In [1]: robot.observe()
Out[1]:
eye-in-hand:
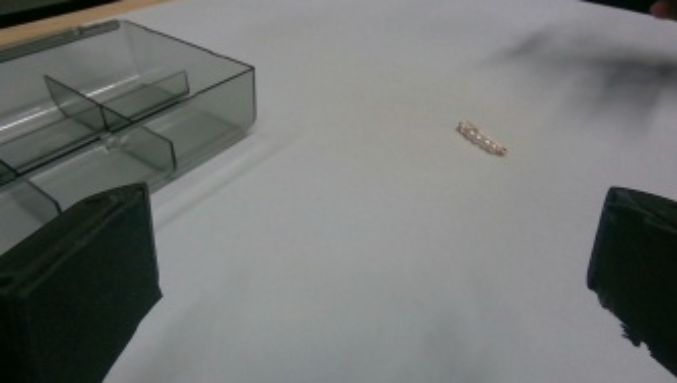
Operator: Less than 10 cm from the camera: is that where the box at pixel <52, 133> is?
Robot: no
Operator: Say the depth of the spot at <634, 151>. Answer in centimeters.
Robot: approximately 29.0 cm
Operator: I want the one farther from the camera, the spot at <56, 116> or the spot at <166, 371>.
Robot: the spot at <56, 116>
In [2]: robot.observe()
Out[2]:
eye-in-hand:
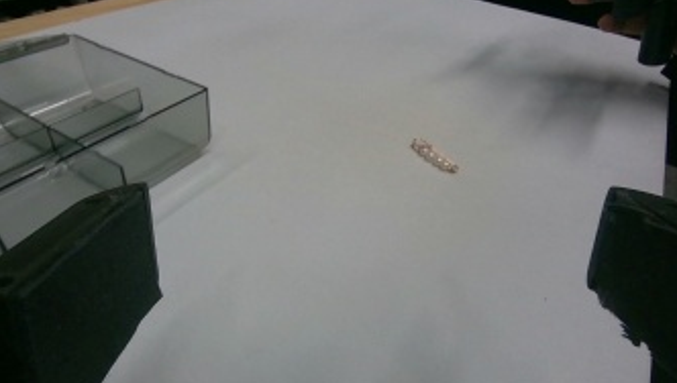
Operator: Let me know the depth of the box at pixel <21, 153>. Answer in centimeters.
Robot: approximately 25.1 cm
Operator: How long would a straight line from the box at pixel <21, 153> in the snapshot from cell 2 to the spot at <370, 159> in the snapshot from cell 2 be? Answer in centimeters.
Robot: approximately 20.7 cm
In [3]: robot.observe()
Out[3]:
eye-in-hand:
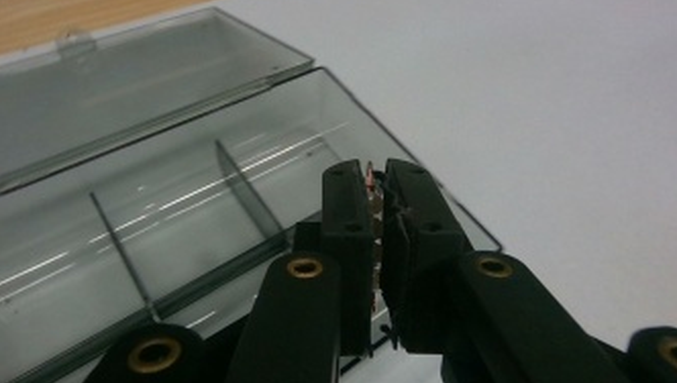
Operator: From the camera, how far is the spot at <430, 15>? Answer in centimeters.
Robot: approximately 33.6 cm
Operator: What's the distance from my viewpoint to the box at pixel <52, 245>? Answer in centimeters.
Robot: approximately 19.2 cm
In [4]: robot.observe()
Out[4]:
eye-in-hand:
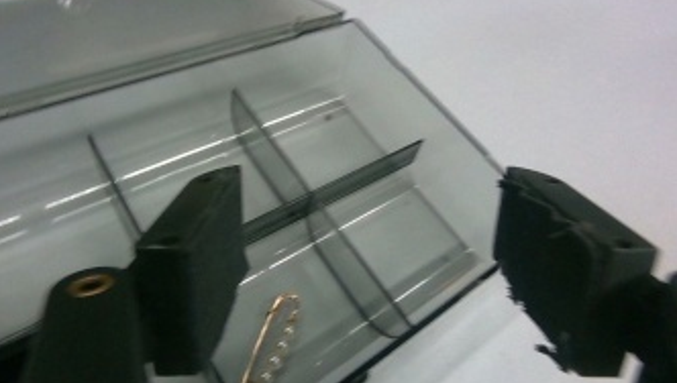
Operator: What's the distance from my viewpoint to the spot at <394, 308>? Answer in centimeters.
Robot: approximately 16.1 cm
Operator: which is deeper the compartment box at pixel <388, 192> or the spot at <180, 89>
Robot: the compartment box at pixel <388, 192>
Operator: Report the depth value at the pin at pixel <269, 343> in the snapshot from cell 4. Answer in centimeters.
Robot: approximately 15.8 cm
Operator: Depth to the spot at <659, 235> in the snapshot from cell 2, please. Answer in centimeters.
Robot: approximately 6.9 cm
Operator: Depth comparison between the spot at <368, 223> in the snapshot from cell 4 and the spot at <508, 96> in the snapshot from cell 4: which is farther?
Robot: the spot at <508, 96> in the snapshot from cell 4
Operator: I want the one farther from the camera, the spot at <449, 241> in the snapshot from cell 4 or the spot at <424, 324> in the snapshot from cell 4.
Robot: the spot at <449, 241> in the snapshot from cell 4
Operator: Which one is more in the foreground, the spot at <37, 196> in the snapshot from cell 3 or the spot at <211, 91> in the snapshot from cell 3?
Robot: the spot at <37, 196> in the snapshot from cell 3
